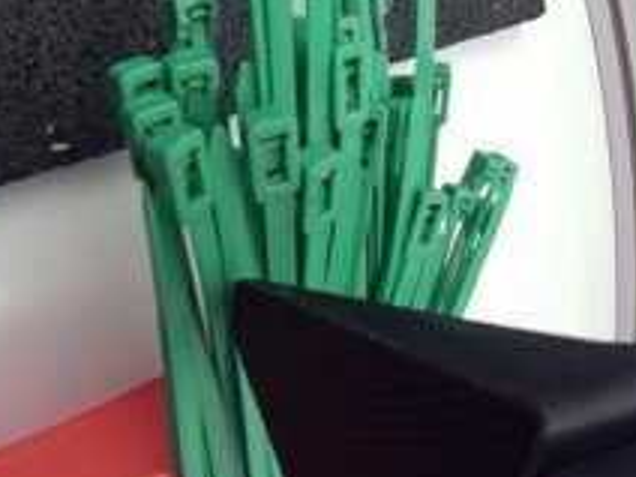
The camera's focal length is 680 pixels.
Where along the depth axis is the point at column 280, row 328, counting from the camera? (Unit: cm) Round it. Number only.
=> 10
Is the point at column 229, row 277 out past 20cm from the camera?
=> no
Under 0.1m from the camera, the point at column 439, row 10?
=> no
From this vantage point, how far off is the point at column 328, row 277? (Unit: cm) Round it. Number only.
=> 13
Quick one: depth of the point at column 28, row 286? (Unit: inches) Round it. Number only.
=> 7
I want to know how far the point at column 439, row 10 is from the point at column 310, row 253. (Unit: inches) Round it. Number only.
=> 7
